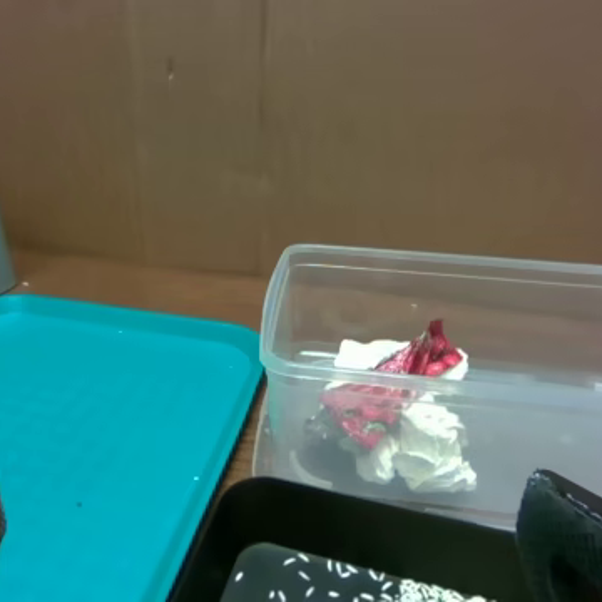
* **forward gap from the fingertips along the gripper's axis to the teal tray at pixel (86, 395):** 0.278m
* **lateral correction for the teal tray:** 0.135m left
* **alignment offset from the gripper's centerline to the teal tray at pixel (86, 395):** 0.135m left; 0.172m down
